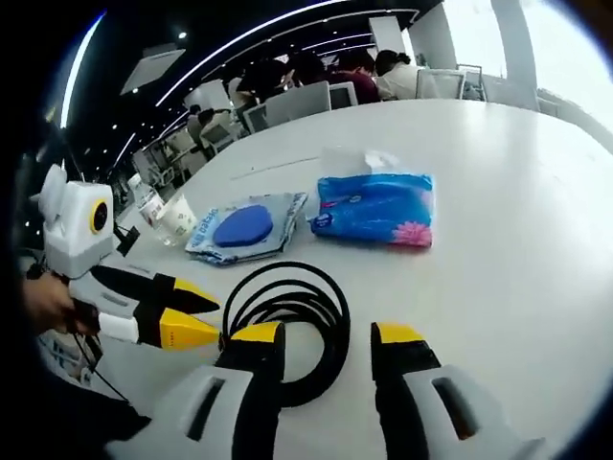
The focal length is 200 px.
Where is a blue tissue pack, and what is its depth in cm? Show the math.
Location: (386, 208)
Endpoints: (370, 239), (375, 174)
Span in the image = sqrt((375 - 370)^2 + (239 - 174)^2) = 65 px
Real span ≈ 6.8 cm
Distance from the camera = focal length * real span / span in the image = 200 * 6.8 / 65 = 20.9 cm
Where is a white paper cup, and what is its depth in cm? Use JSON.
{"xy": [177, 219], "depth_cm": 29.8}
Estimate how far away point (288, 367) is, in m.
0.142
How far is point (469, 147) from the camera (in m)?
0.312
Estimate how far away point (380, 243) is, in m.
0.211
